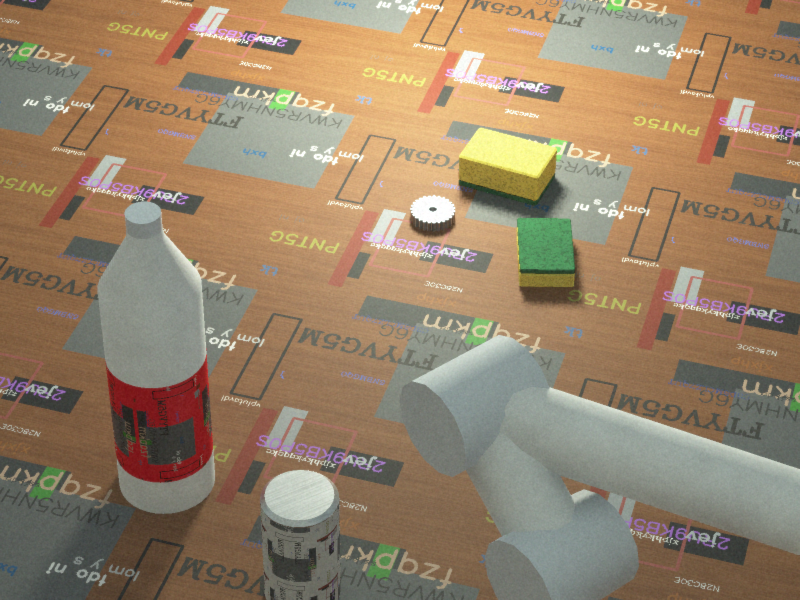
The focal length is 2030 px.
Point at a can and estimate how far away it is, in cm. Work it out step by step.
Position in the image: (300, 537)
Opposite edges: (262, 535), (339, 534)
Span in pixels = sqrt((339 - 262)**2 + (535 - 534)**2) = 77 px
True span ~ 6.4 cm
Depth = focal length * true span / span in pixels = 2030 * 6.4 / 77 = 168.7 cm
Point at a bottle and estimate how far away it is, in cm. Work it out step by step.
Position in the image: (157, 368)
Opposite edges: (106, 363), (206, 351)
Span in pixels = sqrt((206 - 106)**2 + (363 - 351)**2) = 101 px
True span ~ 8.6 cm
Depth = focal length * true span / span in pixels = 2030 * 8.6 / 101 = 172.9 cm
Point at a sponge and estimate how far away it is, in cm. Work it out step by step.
Position in the image: (545, 252)
Opposite edges: (517, 252), (573, 252)
Span in pixels = 573 - 517 = 56 px
True span ~ 5.8 cm
Depth = focal length * true span / span in pixels = 2030 * 5.8 / 56 = 210.2 cm
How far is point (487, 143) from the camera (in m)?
2.211
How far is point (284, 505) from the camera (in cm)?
168.1
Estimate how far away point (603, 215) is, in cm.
218.1
